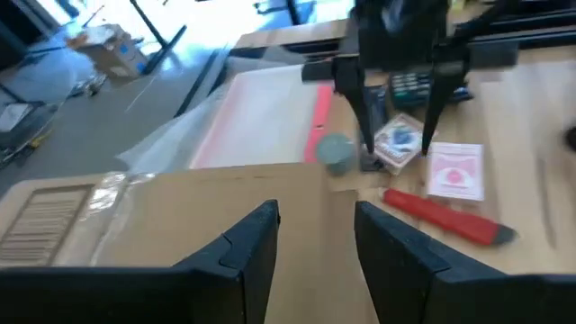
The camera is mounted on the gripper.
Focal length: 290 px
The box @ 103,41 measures 0.62 m across.
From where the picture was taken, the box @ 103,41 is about 2.34 m away.
